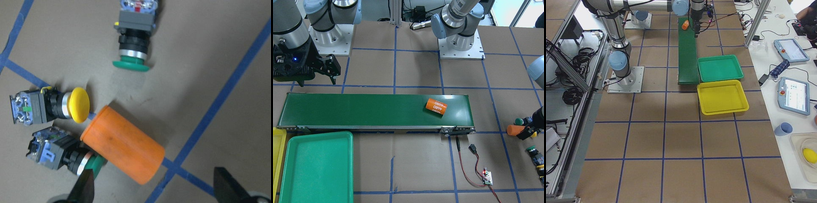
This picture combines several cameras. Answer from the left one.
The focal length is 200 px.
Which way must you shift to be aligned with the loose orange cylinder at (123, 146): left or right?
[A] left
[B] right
A
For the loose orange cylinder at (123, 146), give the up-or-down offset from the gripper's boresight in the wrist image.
up 0.011 meters
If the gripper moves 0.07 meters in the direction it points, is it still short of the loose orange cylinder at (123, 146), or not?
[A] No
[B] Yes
A
